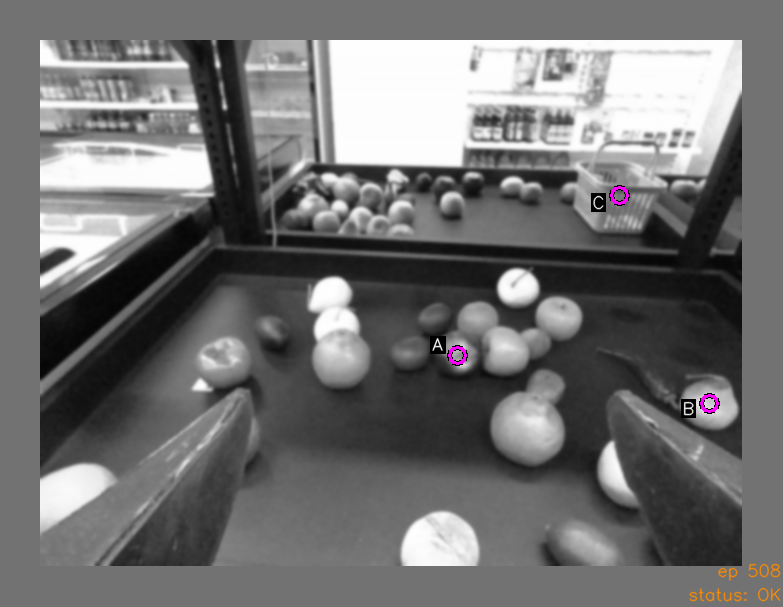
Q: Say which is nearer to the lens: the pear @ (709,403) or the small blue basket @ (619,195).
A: The pear.
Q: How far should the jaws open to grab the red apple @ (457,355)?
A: 3.2 inches.
